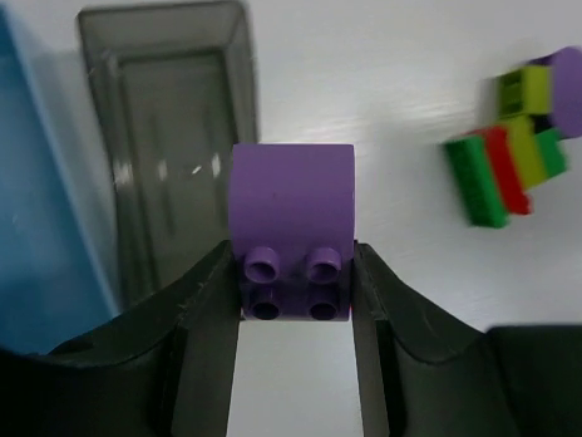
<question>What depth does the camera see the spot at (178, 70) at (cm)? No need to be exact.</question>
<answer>30 centimetres</answer>
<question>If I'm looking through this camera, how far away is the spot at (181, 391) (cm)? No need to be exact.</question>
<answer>8 centimetres</answer>
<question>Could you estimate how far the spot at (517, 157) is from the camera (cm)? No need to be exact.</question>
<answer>31 centimetres</answer>
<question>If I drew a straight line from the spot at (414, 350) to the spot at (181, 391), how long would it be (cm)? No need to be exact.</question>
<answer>4 centimetres</answer>
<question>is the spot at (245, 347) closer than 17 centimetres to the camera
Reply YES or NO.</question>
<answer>NO</answer>
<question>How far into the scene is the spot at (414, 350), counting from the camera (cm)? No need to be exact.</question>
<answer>7 centimetres</answer>
